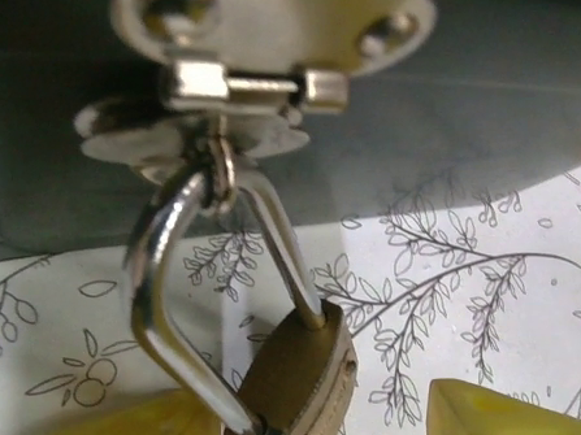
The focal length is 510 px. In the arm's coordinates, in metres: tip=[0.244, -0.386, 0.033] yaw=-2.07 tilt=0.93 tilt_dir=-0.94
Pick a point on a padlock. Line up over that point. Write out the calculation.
Padlock: pixel (298, 404)
Spot straight below the gripper: (323, 407)
Gap right in the image ≈ -0.010 m
Gap up in the image ≈ 0.000 m
Image right, in the arm's axes = (cos(yaw), sin(yaw)) = (cos(-2.07), sin(-2.07)) = (-0.479, -0.878)
Image up, in the arm's axes = (-sin(yaw), cos(yaw)) = (0.878, -0.479)
Move = gap right × image right + gap up × image up = -0.010 × (-0.479, -0.878) + 0.000 × (0.878, -0.479) = (0.005, 0.009) m
Goal = tip + move = (0.244, -0.386) + (0.005, 0.009) = (0.249, -0.377) m
Distance to move = √(0.005² + 0.009²) = 0.010 m
Lined up to begin with (within 0.02 m)? 0.010 < 0.02, so yes
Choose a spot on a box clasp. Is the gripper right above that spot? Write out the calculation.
Box clasp: pixel (271, 8)
Spot straight below the gripper: (323, 407)
Gap right in the image ≈ -0.040 m
Gap up in the image ≈ 0.024 m
Image right, in the arm's axes = (cos(yaw), sin(yaw)) = (cos(-2.07), sin(-2.07)) = (-0.479, -0.878)
Image up, in the arm's axes = (-sin(yaw), cos(yaw)) = (0.878, -0.479)
Move = gap right × image right + gap up × image up = -0.040 × (-0.479, -0.878) + 0.024 × (0.878, -0.479) = (0.040, 0.024) m
Goal = tip + move = (0.244, -0.386) + (0.040, 0.024) = (0.284, -0.362) m
Distance to move = √(0.040² + 0.024²) = 0.047 m
Lined up (within 0.02 m)? 0.047 ≥ 0.02, so no
